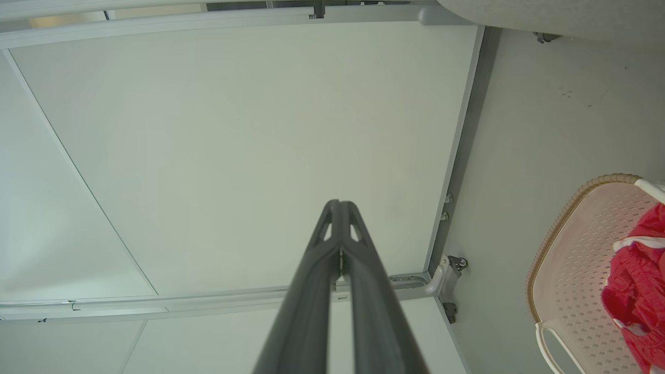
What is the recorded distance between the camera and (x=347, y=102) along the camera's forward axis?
754mm

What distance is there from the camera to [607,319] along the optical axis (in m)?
0.395

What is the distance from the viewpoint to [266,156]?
827 mm

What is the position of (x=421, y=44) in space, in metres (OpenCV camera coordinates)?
(0.235, -0.374, 0.687)

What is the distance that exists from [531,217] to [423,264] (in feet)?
1.906

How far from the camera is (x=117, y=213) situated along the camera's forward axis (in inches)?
35.39

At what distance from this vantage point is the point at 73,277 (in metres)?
1.035

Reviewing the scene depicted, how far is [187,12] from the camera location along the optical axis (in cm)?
63.8

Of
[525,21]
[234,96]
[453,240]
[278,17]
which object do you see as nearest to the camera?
[525,21]

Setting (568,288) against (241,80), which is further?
(241,80)

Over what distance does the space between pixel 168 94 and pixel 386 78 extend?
608 millimetres

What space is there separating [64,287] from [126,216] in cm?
60.6

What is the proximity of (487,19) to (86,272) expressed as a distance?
1.553m

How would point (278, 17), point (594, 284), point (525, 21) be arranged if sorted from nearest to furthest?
point (525, 21) < point (594, 284) < point (278, 17)

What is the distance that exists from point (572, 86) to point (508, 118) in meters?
0.192

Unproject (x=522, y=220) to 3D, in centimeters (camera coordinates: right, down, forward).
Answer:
(50.3, 8.7, 65.0)

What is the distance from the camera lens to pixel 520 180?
65.5 cm

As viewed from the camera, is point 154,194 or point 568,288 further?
point 154,194

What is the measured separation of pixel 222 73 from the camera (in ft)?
2.293

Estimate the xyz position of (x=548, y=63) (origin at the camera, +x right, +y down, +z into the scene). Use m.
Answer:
(0.483, -0.276, 0.561)

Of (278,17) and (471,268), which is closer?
(278,17)

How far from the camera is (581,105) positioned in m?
0.489

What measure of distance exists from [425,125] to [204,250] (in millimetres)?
949
